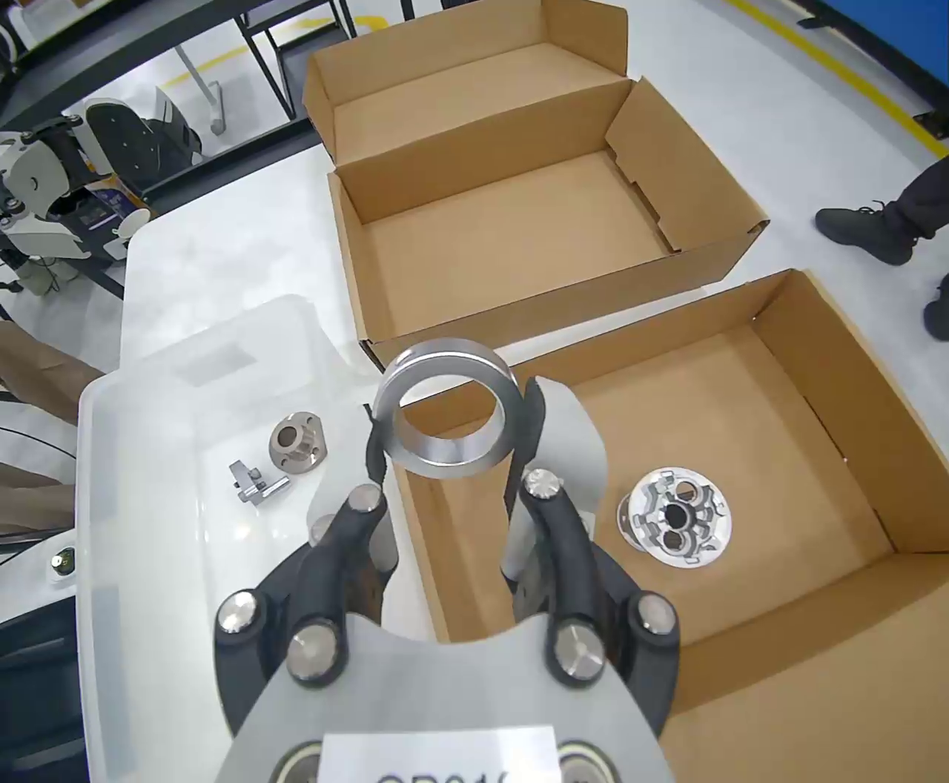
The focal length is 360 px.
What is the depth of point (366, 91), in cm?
46.7
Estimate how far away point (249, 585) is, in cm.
28.0
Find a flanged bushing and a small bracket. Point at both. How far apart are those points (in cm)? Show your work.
Flanged bushing: at (296, 443), depth ~ 30.1 cm
Small bracket: at (252, 485), depth ~ 29.4 cm
Difference in the image plane ~ 4.9 cm
Depth difference = 30.1 - 29.4 = 0.7 cm
Distance = sqrt(difference in the image plane**2 + depth difference**2) = sqrt(4.9**2 + 0.7**2) = 4.9 cm
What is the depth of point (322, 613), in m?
0.063
